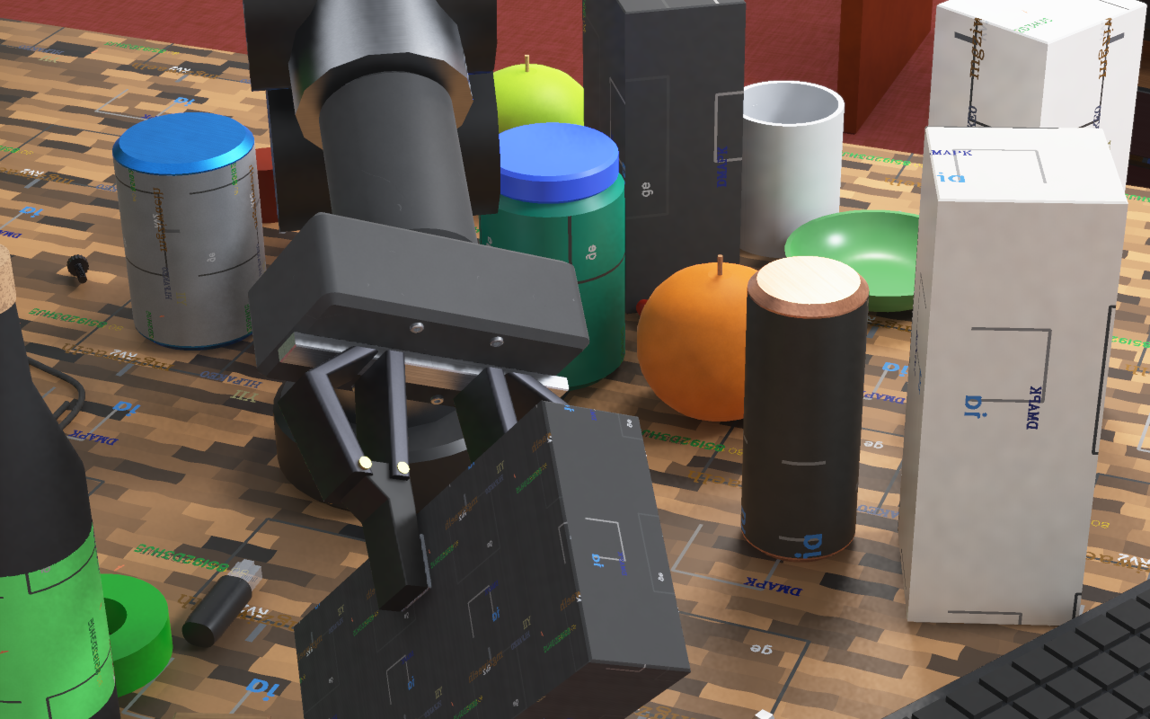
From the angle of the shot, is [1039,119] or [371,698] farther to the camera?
[1039,119]

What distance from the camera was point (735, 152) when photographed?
1.20 metres

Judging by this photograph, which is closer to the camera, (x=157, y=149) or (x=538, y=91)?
(x=157, y=149)

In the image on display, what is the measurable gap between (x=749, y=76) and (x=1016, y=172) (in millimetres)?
2475

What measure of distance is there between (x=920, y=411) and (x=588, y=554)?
28.0 centimetres

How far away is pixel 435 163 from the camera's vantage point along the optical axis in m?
0.85

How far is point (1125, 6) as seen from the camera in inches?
40.80

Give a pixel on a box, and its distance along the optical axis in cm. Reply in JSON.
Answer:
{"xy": [516, 591], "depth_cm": 72.2}

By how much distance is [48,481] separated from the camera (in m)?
0.82

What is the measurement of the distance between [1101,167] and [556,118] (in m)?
0.47

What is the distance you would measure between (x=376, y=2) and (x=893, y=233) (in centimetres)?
49.2

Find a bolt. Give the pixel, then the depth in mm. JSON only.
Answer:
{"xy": [78, 267], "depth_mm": 1274}

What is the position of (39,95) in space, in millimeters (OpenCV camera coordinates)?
(-361, -178, 1513)

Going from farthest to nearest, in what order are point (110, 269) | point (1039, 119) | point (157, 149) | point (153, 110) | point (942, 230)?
1. point (153, 110)
2. point (110, 269)
3. point (157, 149)
4. point (1039, 119)
5. point (942, 230)

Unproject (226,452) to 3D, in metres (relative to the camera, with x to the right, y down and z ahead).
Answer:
(-0.173, 0.046, 1.116)

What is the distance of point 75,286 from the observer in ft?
4.17

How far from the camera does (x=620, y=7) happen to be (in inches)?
45.51

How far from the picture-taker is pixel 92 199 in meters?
1.37

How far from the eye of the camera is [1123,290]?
4.101 ft
